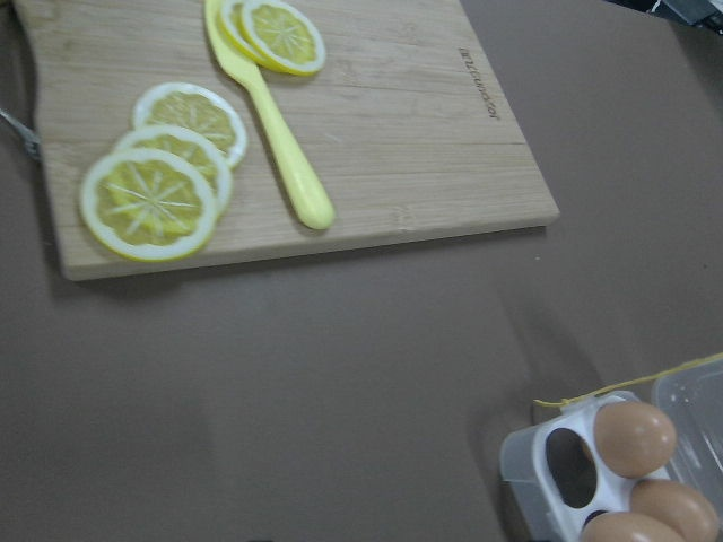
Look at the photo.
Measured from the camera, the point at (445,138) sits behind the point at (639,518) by 11 cm.
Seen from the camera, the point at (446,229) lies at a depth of 34 cm.
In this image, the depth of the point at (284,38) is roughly 32 cm.
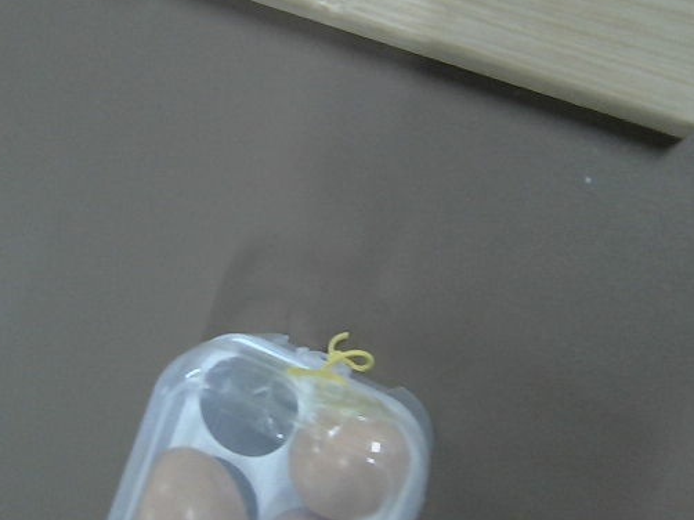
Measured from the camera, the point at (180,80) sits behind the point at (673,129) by 6 cm.
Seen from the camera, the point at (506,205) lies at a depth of 26 cm.
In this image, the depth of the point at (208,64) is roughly 29 cm.
